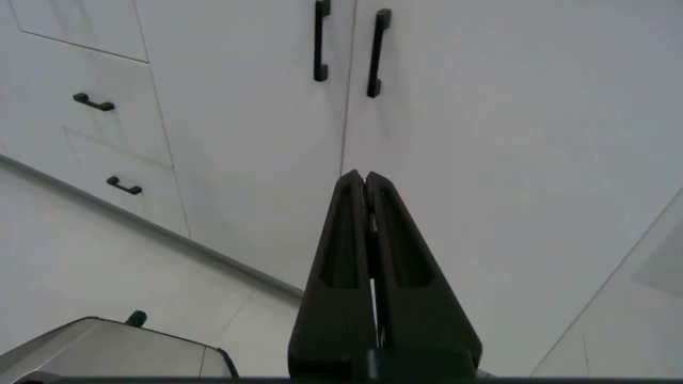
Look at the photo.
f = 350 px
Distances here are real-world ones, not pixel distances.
Q: Please give distance of point (550,221) from point (219,289).
A: Going straight from point (550,221) to point (219,289) covers 73.2 cm.
Q: Please give distance of point (145,35) from point (286,323).
A: Going straight from point (145,35) to point (286,323) covers 63.9 cm.
Q: Please give distance of point (121,306) from point (205,165).
A: Going straight from point (121,306) to point (205,165) covers 42.6 cm.
Q: Let me know whether point (550,221) is farther from the camera than 90 cm. True or false?
A: false
